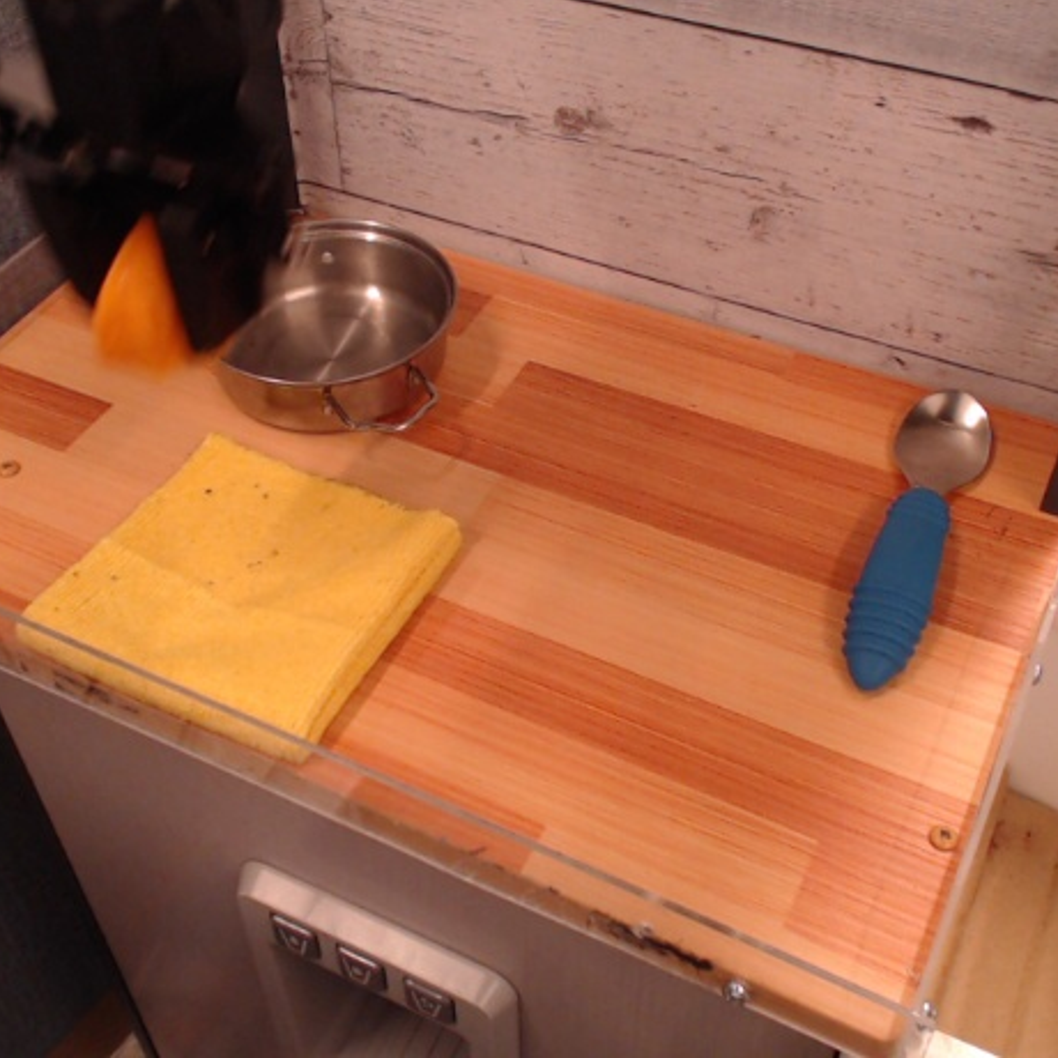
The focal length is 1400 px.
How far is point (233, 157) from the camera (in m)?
0.344
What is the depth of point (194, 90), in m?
0.356
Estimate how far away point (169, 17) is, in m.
0.339
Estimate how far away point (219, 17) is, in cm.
35.4
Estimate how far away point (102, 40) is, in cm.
32.6
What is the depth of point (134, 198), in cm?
37.0
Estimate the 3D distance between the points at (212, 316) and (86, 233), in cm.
4.8
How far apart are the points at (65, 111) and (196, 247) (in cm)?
4.7
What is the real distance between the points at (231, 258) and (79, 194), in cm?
5.0
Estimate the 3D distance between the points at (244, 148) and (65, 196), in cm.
6.0
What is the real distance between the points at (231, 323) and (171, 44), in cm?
7.9
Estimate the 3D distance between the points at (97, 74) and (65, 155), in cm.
4.6
